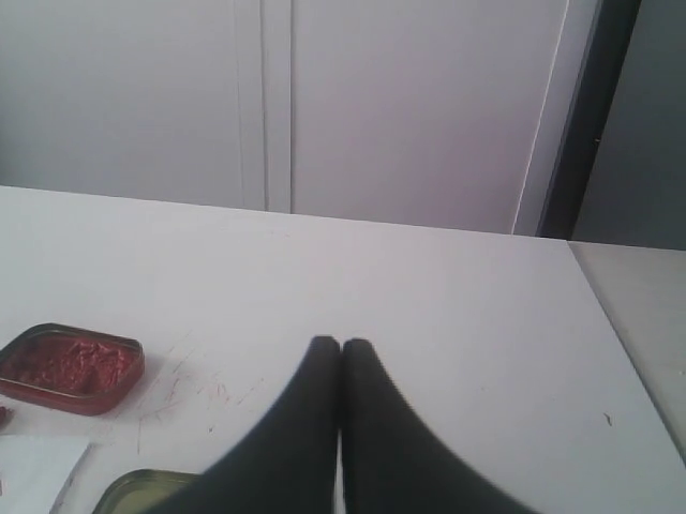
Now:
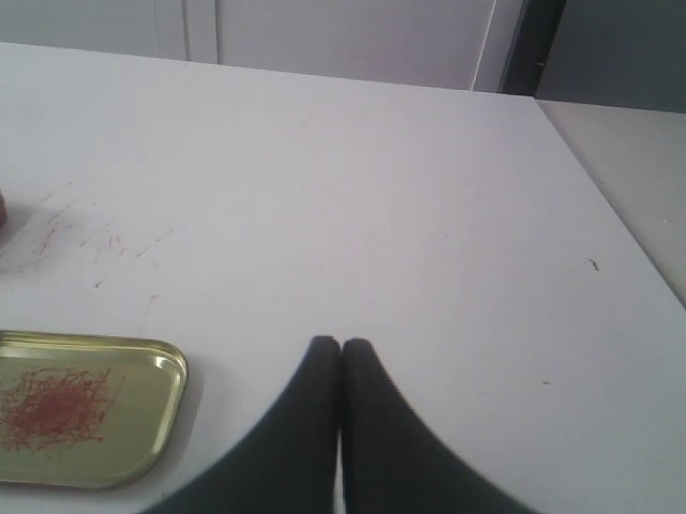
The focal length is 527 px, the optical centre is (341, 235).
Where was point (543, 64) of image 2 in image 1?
[581, 196]
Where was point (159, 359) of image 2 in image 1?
hidden
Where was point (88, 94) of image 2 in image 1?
[196, 249]
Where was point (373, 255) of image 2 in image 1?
[420, 406]
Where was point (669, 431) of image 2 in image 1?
out of view
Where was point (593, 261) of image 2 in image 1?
[607, 416]
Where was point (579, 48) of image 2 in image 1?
[613, 184]
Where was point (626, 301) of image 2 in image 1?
[633, 456]
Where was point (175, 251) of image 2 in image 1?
[265, 399]
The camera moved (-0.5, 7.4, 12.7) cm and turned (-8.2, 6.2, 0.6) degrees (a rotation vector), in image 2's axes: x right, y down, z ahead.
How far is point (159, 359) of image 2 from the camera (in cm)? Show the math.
Same point in image 1: hidden, so can't triangulate
Depth by eye ~ 30.4 cm
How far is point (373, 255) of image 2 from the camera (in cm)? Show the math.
Same point in image 1: (420, 406)
Lens distortion: small
Corrected for the turn = (420, 406) rotated by (8.2, -6.2, -0.6) degrees = (362, 324)
Parallax in y = 324 - 255 = 69 px
Pixels from centre = 324 - 235 = 89 px
Depth = (focal length * move down - pixels from centre * move ahead) / parallax = (527 * 7.4 - 89 * 12.7) / 69 = (3899.8 - 1130.3) / 69 = 2769.5 / 69 = 40.1 cm
